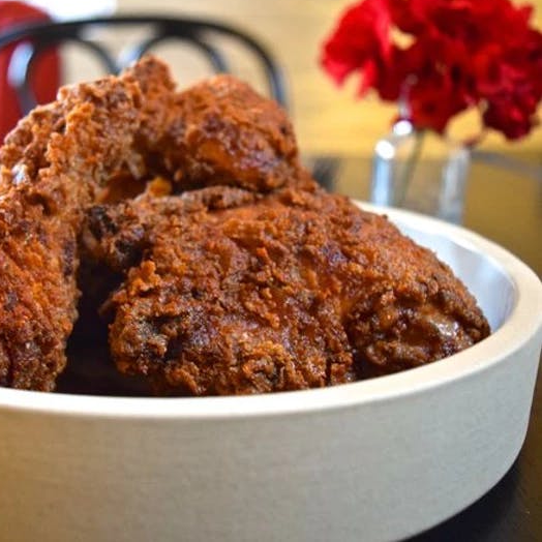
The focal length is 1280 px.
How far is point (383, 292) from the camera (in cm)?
46.5
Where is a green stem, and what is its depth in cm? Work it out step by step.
Position in the image: (409, 169)
Opposite edges: (397, 205), (422, 130)
Apparent size = √((422 − 397)² + (205 − 130)²) = 79 px
Actual size ≈ 5.3 cm
Depth = focal length × actual size ÷ apparent size = 1280 × 5.3 ÷ 79 = 85.9 cm
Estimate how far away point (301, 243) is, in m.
0.47
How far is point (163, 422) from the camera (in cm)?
39.3
